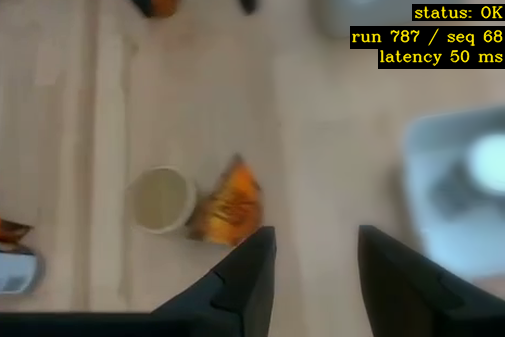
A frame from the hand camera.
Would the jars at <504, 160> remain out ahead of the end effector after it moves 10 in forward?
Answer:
no
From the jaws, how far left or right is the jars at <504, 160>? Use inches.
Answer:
right: 5.8
